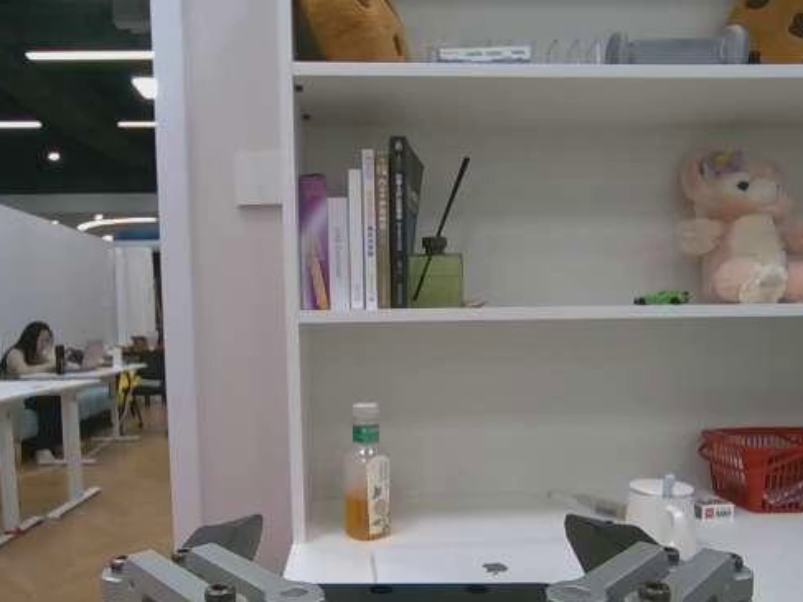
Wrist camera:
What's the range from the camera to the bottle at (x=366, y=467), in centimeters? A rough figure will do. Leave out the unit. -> 95
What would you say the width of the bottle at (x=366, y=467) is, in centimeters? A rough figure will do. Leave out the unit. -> 6
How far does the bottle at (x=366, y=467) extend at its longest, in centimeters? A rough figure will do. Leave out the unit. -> 20
